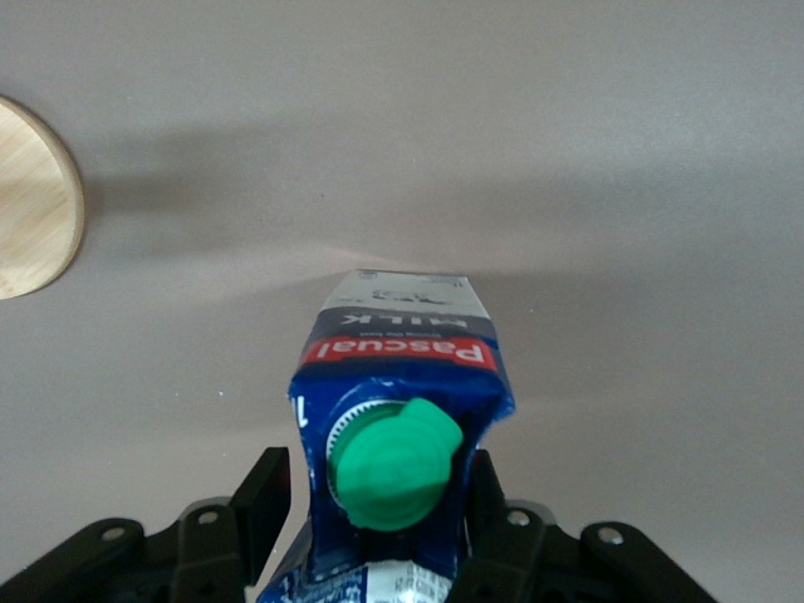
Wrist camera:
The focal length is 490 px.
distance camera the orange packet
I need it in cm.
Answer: No orange packet in this image.
Locate the milk with one point.
Answer: (396, 432)
Can I get the width of the green cap, in cm?
Answer: Approximately 3.2 centimetres.
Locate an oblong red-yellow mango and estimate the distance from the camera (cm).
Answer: No oblong red-yellow mango in this image.
